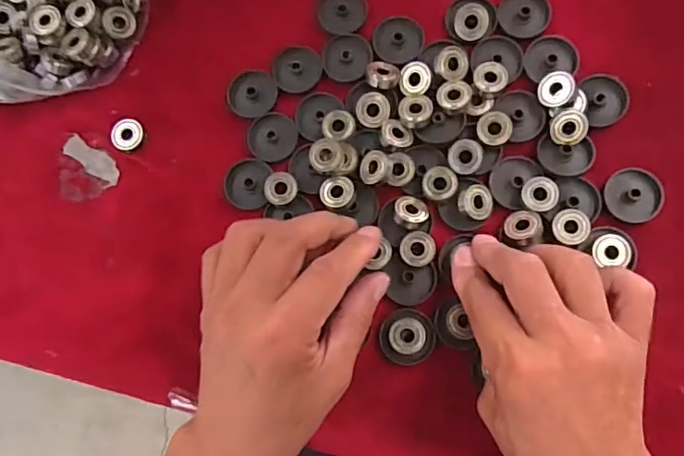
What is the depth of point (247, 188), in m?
0.342
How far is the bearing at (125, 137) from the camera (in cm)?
36.1
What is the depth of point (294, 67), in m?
0.352
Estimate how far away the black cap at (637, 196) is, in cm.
32.1
